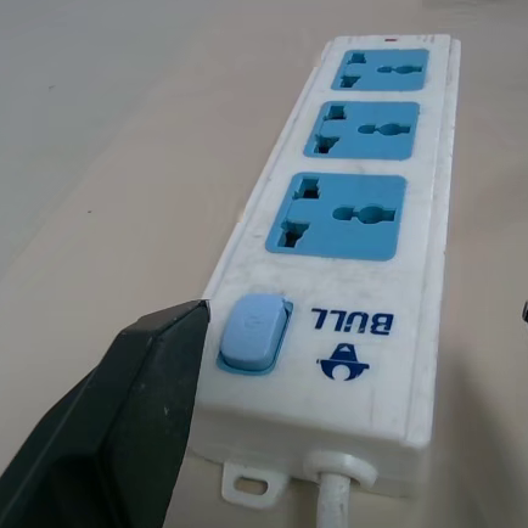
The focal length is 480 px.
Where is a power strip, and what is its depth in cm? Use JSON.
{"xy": [325, 290], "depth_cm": 10.7}
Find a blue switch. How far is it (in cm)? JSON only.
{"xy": [254, 330], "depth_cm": 9.8}
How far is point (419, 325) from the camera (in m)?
0.099
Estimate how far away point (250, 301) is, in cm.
10.4
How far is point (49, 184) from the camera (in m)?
0.194
